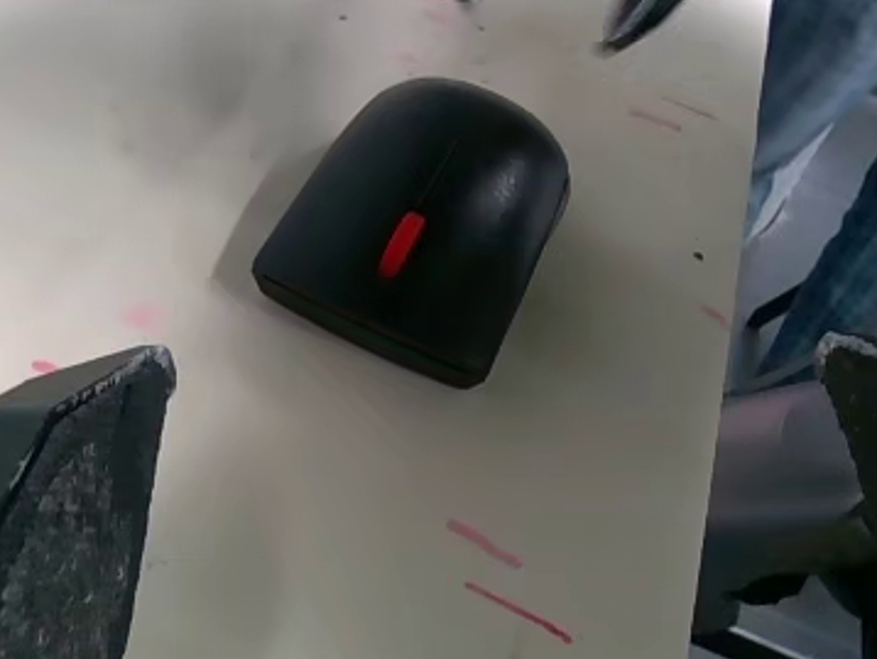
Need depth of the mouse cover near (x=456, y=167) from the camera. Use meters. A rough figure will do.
0.25 m.
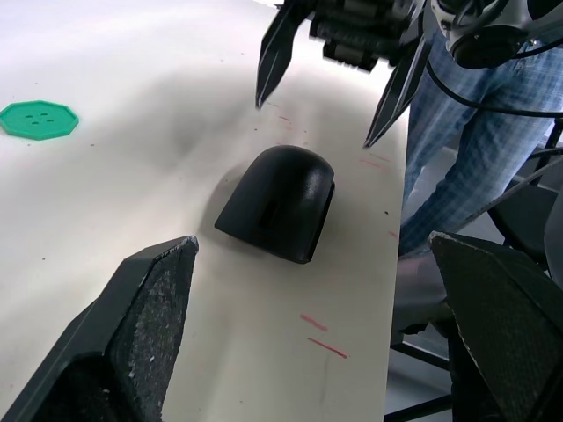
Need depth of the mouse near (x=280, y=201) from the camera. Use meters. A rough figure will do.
0.22 m.
